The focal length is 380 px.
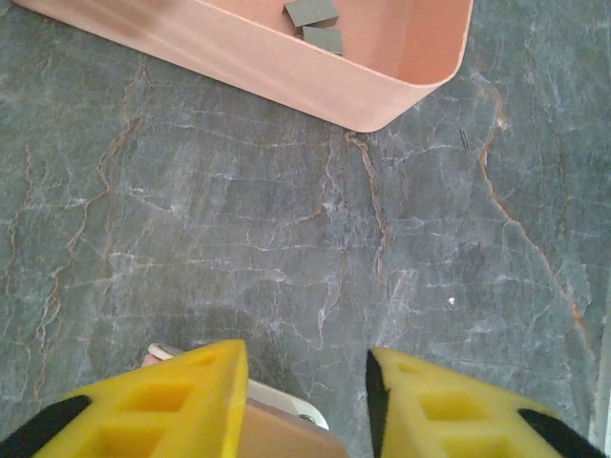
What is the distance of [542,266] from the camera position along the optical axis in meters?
0.171

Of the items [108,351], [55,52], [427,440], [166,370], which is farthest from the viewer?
[55,52]

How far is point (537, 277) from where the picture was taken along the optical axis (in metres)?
0.168

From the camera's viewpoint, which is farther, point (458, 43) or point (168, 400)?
point (458, 43)

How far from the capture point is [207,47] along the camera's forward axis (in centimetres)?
13.1

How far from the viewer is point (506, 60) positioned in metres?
0.200

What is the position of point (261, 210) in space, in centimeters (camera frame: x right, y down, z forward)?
(-1.5, -0.8, 14.5)

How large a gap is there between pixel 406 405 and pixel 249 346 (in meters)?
0.077

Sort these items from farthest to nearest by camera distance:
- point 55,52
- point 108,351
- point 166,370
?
point 55,52, point 108,351, point 166,370

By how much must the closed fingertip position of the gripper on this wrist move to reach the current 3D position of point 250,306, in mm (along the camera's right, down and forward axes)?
(-19, -7, 41)

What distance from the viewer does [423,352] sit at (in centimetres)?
14.6

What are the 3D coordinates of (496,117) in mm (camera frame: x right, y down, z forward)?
(99, -56, 187)

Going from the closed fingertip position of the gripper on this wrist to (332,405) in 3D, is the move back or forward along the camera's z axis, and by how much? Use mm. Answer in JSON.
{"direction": "forward", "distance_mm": 39}

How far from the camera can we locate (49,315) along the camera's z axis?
11.9 centimetres

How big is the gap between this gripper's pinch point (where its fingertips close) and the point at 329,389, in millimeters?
47

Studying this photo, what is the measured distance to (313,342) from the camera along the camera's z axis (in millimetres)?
137

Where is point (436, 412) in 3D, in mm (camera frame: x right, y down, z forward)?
(26, 35, 71)

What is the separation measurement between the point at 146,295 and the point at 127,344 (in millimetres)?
17

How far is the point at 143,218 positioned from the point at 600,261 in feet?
0.678

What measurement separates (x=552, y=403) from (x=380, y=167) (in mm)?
121

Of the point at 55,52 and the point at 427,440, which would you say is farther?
the point at 55,52

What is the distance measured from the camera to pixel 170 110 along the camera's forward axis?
14.6 centimetres

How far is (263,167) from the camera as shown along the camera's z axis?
15.0 centimetres

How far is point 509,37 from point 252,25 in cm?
16.5

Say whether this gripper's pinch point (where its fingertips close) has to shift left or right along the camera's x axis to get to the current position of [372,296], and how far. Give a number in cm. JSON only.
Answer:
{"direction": "right", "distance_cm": 2.7}

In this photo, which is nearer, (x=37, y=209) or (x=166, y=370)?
(x=166, y=370)

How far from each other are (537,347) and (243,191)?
0.140m
